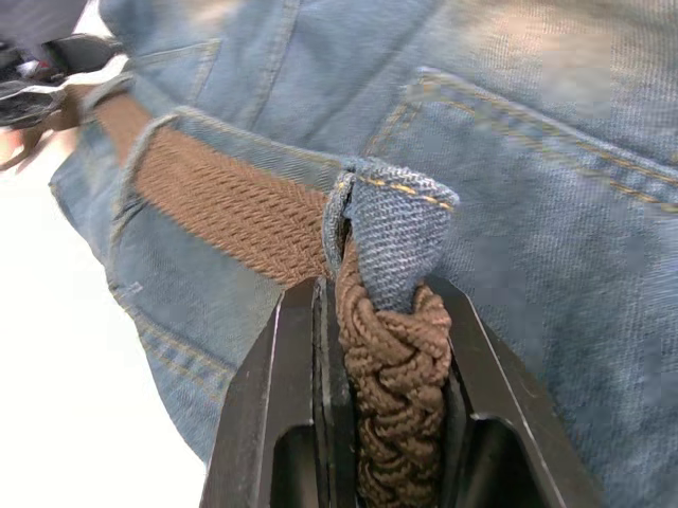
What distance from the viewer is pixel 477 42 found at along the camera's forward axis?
143 mm

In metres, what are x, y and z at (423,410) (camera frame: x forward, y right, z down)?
(0.059, 0.012, 0.023)

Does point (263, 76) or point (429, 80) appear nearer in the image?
point (429, 80)

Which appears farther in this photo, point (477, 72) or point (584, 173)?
point (477, 72)

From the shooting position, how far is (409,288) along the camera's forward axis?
69 mm

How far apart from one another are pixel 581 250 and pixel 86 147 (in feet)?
0.925

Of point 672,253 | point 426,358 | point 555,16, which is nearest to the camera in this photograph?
point 426,358

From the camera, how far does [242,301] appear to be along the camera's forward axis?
0.121 metres

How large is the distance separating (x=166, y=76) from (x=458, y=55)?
190 millimetres

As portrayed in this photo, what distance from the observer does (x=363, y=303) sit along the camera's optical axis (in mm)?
67

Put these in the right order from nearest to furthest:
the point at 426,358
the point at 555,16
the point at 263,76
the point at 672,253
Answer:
the point at 426,358 < the point at 672,253 < the point at 555,16 < the point at 263,76

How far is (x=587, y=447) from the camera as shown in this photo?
84 mm

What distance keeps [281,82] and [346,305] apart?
0.490 feet

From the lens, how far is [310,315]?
0.071 m

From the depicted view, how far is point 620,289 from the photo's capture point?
0.298 feet

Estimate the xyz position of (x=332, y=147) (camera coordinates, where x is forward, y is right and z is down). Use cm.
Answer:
(15.8, -0.2, -3.8)

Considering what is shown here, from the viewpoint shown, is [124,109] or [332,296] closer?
[332,296]

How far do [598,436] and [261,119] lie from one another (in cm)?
15.8

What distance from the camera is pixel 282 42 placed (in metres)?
0.197

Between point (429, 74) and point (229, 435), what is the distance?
0.138 m

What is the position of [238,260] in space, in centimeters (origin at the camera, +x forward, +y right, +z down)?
(12.2, -2.9, 0.4)

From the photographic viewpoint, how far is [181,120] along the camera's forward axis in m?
0.189

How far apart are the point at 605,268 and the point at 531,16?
9.1 centimetres
